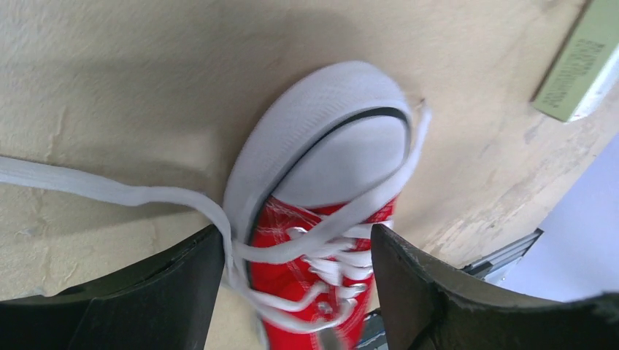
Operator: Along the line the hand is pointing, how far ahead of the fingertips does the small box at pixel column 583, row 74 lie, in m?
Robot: About 0.143 m.
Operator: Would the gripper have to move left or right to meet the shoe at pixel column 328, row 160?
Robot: Right.
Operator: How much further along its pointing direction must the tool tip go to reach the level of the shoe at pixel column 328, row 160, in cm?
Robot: About 1.2 cm.
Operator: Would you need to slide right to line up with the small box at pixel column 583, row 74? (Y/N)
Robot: Y.
